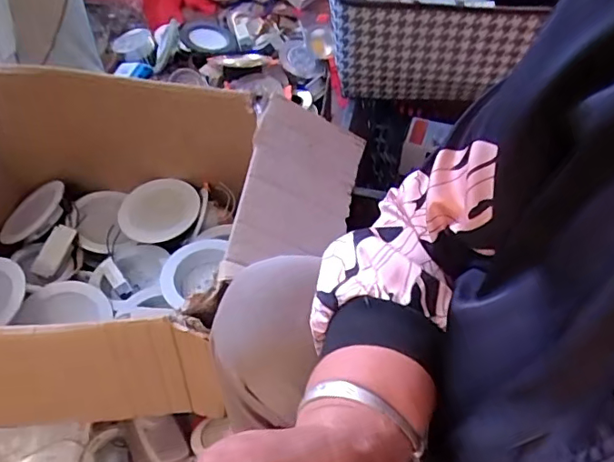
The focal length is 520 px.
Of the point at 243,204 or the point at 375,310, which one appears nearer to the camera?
the point at 375,310

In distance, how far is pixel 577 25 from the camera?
218 mm

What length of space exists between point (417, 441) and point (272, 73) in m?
0.731

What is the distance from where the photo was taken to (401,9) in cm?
70.0

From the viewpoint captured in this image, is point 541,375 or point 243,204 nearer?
point 541,375

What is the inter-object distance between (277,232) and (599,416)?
18.13 inches

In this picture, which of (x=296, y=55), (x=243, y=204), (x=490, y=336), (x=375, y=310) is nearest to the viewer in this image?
(x=490, y=336)

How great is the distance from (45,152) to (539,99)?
2.814 ft

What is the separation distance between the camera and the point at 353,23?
732 millimetres

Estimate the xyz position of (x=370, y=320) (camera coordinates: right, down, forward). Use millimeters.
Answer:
(36, 51, 299)

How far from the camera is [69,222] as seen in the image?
3.055 ft

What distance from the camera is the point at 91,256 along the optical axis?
2.933ft

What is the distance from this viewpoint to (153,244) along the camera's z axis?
2.811 ft

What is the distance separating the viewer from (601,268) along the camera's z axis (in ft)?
0.673

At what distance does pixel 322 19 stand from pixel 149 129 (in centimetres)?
35.4

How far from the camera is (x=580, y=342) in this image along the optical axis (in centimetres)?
20.6

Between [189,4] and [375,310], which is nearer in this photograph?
[375,310]

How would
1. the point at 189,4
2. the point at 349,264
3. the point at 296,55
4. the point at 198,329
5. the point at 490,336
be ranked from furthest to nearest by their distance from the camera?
the point at 189,4 > the point at 296,55 > the point at 198,329 > the point at 349,264 > the point at 490,336

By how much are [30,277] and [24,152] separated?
0.715 feet

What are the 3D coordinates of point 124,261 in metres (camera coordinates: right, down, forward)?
(-0.310, 0.052, 0.886)

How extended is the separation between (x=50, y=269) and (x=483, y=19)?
763 millimetres

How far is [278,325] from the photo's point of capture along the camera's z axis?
394mm

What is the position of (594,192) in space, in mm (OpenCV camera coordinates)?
(118, -16, 214)
